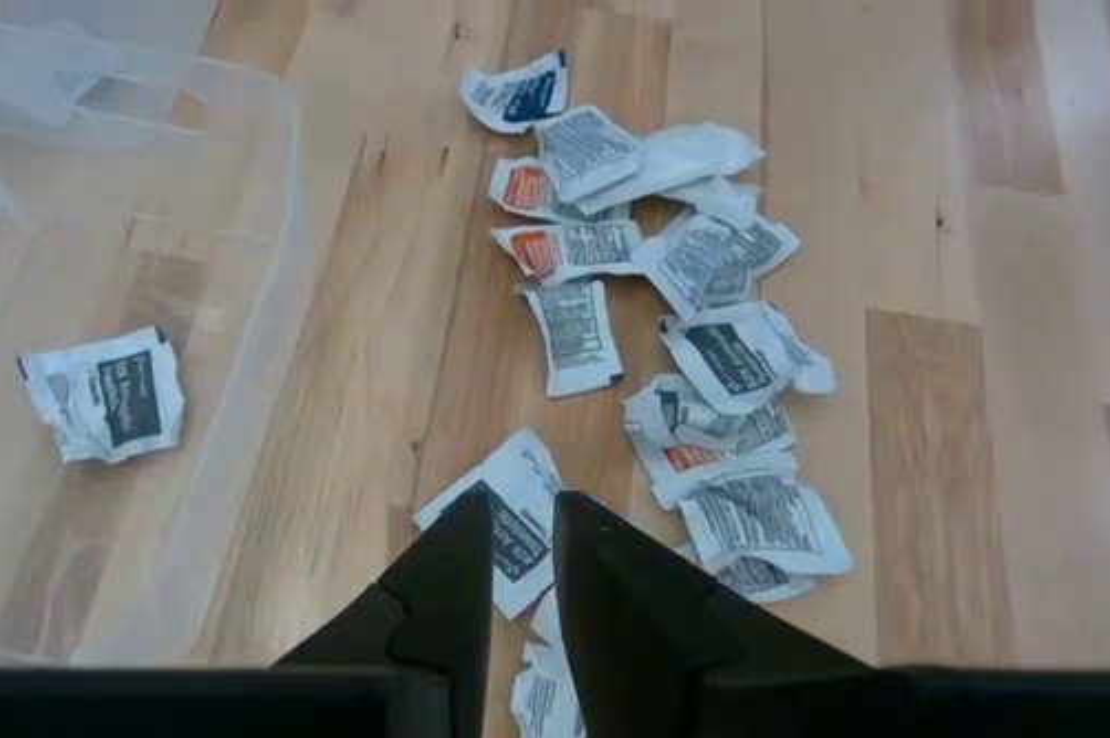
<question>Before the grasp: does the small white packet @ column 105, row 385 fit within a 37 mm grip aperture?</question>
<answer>no</answer>
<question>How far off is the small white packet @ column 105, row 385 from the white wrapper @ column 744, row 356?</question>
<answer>236 mm</answer>
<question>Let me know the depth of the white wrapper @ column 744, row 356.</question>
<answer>266 mm</answer>
